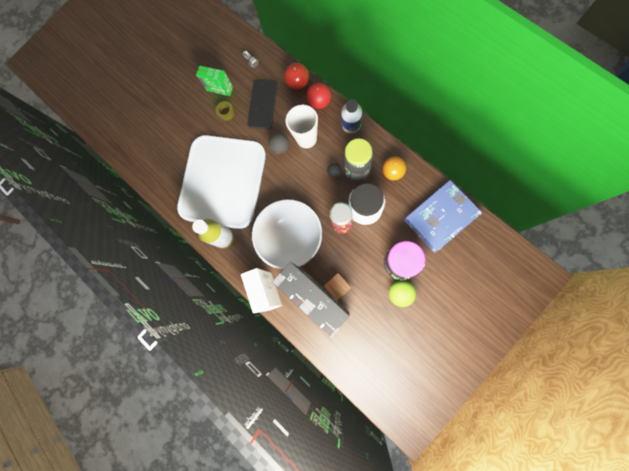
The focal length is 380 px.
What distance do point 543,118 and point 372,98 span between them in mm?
834

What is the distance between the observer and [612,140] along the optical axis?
1.01 meters

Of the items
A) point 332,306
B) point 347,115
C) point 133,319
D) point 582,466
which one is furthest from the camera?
point 347,115

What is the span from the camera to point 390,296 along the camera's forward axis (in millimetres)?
936

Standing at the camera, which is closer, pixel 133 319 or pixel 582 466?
pixel 582 466

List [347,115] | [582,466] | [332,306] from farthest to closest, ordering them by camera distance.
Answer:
[347,115]
[332,306]
[582,466]

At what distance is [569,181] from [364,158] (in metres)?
0.80

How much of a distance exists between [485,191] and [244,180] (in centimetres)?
116.8

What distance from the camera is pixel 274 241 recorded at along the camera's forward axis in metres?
1.02

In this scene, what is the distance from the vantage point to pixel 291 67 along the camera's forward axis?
40.73 inches

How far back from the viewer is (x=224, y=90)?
108.1 cm

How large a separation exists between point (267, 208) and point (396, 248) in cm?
33.8

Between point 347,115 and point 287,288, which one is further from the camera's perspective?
point 347,115

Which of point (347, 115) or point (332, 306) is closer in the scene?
point (332, 306)

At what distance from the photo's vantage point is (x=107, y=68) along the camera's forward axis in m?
1.16

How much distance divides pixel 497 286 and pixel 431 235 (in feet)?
0.68

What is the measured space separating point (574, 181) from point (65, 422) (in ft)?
7.86

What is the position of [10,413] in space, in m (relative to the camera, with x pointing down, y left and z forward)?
(0.791, 1.348, 1.677)

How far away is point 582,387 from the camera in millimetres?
620

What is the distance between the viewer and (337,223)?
2.899 feet

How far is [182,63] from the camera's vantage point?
1.14 metres

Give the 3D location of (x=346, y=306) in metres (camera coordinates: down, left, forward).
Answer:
(0.182, -0.081, 0.981)

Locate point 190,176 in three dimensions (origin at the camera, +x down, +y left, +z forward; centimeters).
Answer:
(-16.5, 35.0, 107.2)
